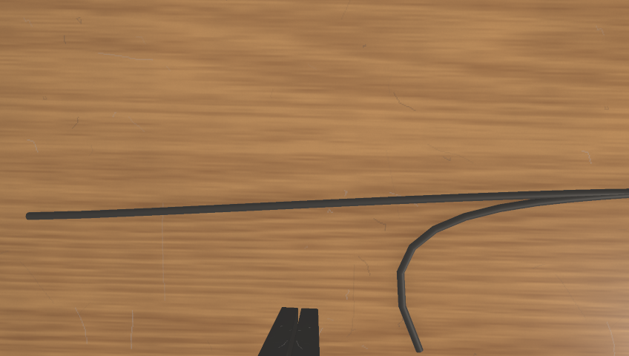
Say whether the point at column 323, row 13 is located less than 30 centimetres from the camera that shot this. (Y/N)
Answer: Y
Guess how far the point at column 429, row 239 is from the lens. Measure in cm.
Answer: 23.3 centimetres.
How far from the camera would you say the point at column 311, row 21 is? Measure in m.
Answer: 0.221 metres.
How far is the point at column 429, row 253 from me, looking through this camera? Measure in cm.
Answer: 23.3 centimetres or so.
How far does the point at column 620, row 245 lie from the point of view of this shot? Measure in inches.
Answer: Approximately 9.1 inches.
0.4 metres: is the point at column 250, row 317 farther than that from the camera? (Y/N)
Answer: N
